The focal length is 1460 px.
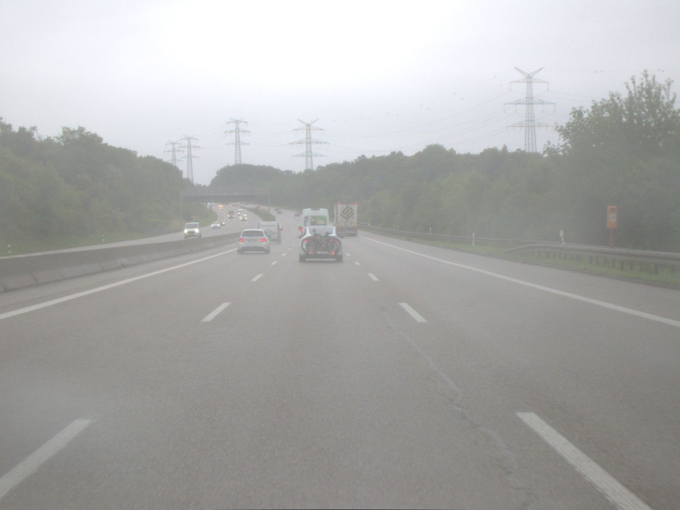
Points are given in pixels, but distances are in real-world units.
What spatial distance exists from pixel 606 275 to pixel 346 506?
38.9 m

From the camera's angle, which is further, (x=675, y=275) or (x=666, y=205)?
(x=666, y=205)

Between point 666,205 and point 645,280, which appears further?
point 666,205

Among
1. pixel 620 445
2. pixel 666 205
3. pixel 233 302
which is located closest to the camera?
pixel 620 445

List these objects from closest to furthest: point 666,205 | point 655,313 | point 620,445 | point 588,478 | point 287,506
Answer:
1. point 287,506
2. point 588,478
3. point 620,445
4. point 655,313
5. point 666,205

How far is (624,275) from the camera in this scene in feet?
144

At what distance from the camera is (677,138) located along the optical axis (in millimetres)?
65162

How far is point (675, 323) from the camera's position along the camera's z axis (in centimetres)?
2341

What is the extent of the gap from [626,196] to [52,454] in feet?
179

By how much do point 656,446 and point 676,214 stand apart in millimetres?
50593

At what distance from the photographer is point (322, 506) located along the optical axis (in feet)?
26.5

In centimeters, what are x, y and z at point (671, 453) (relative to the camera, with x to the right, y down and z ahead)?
(227, 135, 998)

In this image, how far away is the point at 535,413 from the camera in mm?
12113

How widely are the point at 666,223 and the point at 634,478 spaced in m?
52.2

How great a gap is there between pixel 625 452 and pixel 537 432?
112cm

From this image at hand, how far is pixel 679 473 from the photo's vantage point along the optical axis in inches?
366

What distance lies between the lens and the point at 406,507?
8.16 metres

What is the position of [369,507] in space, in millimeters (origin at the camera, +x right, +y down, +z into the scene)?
(165, 1385, 8050)

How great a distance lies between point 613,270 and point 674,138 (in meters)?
21.1

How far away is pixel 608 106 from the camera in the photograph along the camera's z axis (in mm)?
67550

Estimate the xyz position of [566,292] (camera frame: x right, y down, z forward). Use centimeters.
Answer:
(533, 88, 3436)

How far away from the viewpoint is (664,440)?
421 inches

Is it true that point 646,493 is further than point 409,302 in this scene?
No
